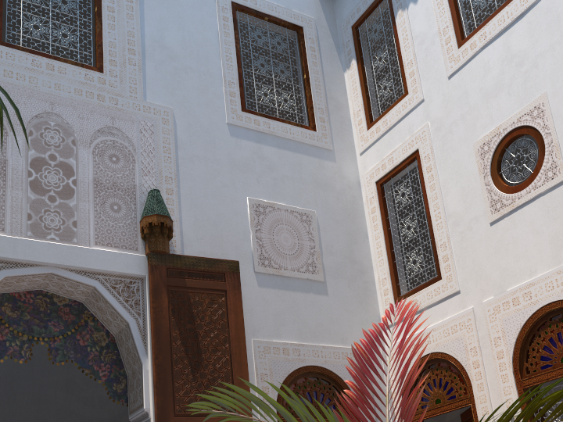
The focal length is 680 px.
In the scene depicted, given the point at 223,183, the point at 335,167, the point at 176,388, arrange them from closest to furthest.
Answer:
1. the point at 176,388
2. the point at 223,183
3. the point at 335,167

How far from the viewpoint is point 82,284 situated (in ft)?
12.6

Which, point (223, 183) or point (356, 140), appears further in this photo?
point (356, 140)

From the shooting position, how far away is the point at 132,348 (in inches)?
152

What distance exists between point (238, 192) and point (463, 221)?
4.85ft

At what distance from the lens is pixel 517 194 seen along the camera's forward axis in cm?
405

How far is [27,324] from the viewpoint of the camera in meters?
3.81

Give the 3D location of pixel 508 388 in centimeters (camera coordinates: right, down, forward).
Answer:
(129, 100, 379)

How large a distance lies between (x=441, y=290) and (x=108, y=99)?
7.98 feet

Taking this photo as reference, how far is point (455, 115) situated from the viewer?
4.64 m

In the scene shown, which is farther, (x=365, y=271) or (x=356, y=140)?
(x=356, y=140)

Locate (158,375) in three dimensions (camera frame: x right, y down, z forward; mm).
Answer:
(-686, 904, 3707)

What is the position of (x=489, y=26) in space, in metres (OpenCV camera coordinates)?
(1.28, -1.11, 4.53)

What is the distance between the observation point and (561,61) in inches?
158

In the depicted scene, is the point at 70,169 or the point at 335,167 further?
the point at 335,167

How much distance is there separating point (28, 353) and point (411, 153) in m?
2.87

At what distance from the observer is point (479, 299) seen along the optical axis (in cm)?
413

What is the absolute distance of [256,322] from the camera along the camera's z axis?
14.1 feet

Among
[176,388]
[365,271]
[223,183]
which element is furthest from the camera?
[365,271]

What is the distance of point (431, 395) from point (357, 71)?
2670 millimetres

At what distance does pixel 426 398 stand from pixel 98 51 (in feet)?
10.1

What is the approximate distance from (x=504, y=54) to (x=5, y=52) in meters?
2.96

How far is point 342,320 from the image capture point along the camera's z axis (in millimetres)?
4684
